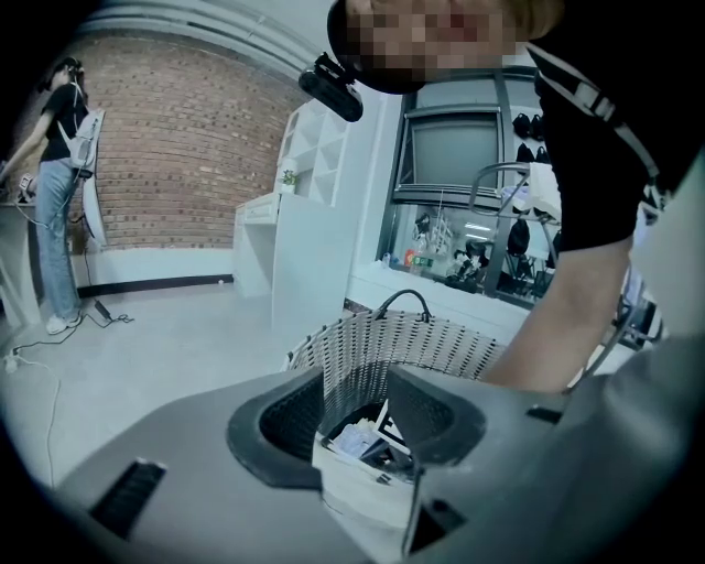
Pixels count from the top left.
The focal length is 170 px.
* **nearer item, the point at column 401, row 230 vs the point at column 253, row 335:** point at column 253, row 335
* **nearest pick (the point at column 239, row 373, the point at column 236, row 267):** point at column 239, row 373
* **closest to lens, the point at column 446, row 306 or the point at column 252, row 301:** point at column 446, row 306
* **sensor-to-point at column 434, row 288 distance (millimetres):** 1112
* **distance from the point at column 252, row 301 to the point at column 401, row 230 (millimetres):** 1487
